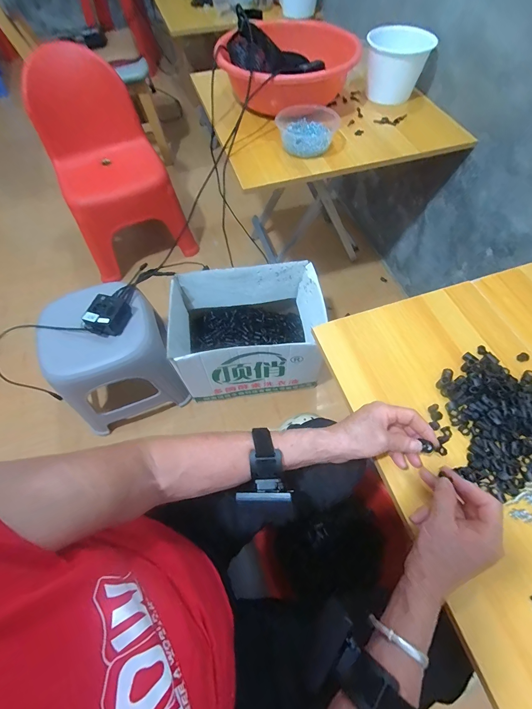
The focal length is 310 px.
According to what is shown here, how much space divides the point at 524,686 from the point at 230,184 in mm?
1360

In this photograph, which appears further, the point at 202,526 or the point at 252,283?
the point at 252,283

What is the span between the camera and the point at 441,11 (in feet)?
2.420

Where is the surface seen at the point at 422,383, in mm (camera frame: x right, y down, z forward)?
(229, 43, 450)

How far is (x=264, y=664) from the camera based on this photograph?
0.370m

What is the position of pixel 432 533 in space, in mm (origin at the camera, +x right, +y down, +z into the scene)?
(164, 177, 304)

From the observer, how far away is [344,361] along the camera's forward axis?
47.0 cm

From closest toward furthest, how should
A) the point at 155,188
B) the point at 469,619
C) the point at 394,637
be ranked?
the point at 394,637
the point at 469,619
the point at 155,188

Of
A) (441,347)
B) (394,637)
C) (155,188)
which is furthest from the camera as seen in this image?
(155,188)

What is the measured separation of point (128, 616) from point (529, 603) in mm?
398

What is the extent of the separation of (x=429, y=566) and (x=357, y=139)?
0.893 m

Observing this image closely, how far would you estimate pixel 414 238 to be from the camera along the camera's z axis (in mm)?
1050

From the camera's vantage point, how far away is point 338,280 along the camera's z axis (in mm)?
1251

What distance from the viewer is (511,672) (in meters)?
0.300

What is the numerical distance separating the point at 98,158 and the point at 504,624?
1.534m

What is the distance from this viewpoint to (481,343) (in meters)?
0.471

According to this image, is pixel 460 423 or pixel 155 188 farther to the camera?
pixel 155 188

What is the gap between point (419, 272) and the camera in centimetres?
104.7

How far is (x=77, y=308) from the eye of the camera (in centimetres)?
71.9

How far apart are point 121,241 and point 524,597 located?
1.342m

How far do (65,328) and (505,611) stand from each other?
0.896 metres

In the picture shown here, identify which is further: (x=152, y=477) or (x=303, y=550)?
(x=303, y=550)

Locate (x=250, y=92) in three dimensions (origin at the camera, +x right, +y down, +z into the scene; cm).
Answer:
(-3.3, -57.5, 67.8)
